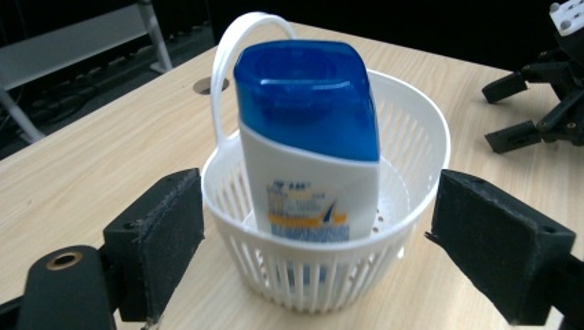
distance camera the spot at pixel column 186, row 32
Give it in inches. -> roughly 83.8 inches
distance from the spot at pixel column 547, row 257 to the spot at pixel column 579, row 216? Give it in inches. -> roughly 10.4 inches
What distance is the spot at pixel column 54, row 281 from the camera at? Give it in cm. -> roughly 5.5 centimetres
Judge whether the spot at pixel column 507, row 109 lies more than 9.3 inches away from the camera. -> yes
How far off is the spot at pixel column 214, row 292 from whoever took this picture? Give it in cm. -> roughly 21.1 centimetres
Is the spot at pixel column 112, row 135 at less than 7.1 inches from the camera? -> no
